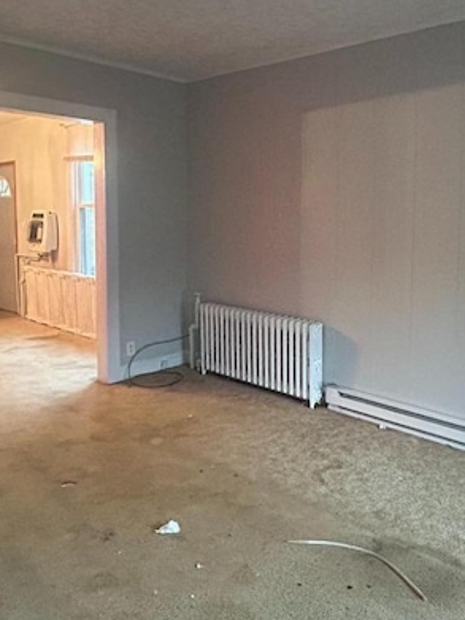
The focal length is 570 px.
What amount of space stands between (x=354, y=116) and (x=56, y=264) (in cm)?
460

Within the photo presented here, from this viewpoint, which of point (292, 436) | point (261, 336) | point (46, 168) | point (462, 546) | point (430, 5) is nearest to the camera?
point (462, 546)

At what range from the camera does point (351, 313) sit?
4102 millimetres

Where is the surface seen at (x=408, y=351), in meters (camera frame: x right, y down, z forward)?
(1.21, 0.27, 3.79)

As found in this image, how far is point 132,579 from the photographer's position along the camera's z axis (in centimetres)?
239

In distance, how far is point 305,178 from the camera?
14.0 feet

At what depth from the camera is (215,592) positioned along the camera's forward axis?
228cm

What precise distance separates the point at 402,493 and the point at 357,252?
1705 millimetres

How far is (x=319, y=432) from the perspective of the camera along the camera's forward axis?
383 centimetres

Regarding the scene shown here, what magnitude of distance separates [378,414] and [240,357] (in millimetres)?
1313

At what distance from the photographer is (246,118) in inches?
183

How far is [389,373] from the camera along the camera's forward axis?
3.92 metres

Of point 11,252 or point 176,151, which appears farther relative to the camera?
point 11,252

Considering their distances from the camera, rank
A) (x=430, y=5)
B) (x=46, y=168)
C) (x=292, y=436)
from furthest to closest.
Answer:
1. (x=46, y=168)
2. (x=292, y=436)
3. (x=430, y=5)

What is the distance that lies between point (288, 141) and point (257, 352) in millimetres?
1689

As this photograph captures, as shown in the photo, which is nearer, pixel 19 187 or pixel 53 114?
pixel 53 114

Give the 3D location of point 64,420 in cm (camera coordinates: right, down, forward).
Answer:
(-114, 75, 415)

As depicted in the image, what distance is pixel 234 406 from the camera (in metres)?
4.35

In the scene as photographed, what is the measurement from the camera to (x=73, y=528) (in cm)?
278

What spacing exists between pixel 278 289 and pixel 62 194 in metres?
3.54

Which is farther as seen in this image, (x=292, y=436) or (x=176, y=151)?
(x=176, y=151)

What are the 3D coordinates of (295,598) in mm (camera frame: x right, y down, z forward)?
(254, 1078, 2221)

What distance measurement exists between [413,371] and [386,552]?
1540mm
